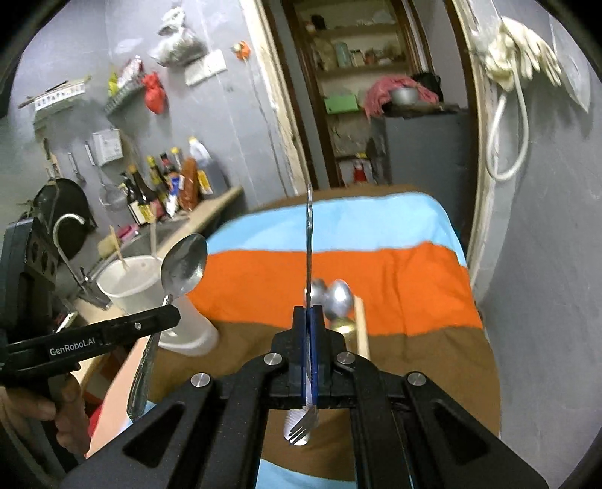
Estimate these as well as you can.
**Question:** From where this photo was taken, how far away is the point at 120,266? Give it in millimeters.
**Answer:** 281 millimeters

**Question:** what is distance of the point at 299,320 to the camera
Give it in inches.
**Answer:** 4.2 inches

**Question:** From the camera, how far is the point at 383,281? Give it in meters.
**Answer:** 0.296 meters

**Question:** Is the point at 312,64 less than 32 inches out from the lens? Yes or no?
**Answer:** no

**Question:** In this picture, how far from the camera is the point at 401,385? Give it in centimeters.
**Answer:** 6.6 centimeters

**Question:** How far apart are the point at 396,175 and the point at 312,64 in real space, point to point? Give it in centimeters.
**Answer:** 126.8 centimeters

